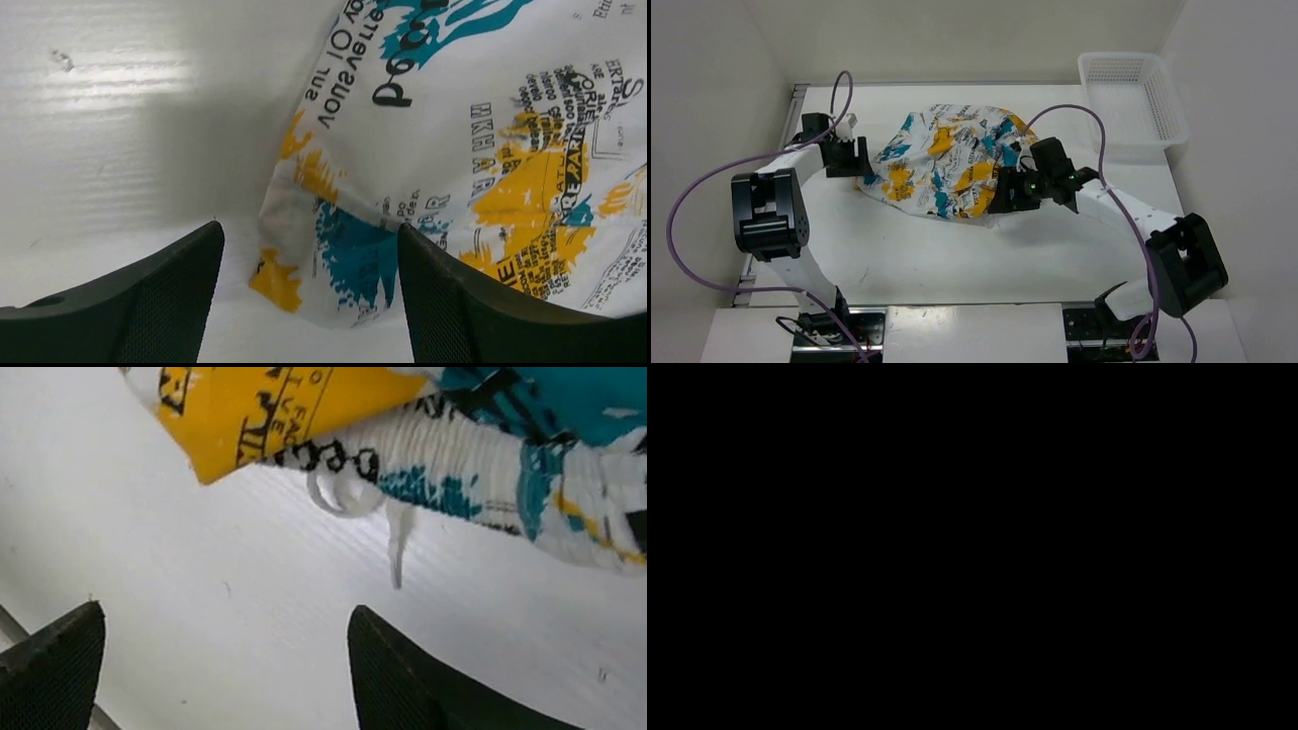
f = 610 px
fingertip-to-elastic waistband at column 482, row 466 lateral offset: Right by 60 mm
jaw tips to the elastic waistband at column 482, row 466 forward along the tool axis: 22 mm
